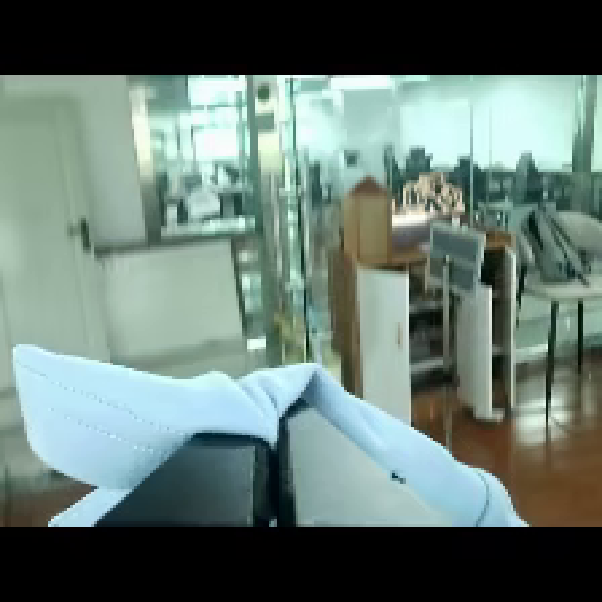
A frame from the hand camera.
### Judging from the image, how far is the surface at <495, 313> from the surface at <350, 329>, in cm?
79.7 centimeters

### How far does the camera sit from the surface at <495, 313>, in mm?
3170 millimeters

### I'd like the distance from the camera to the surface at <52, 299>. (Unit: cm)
287.7 centimeters

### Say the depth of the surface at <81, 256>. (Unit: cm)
289.2 centimeters

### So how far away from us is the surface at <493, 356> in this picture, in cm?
319.8 centimeters

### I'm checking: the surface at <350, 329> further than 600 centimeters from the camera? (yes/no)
no

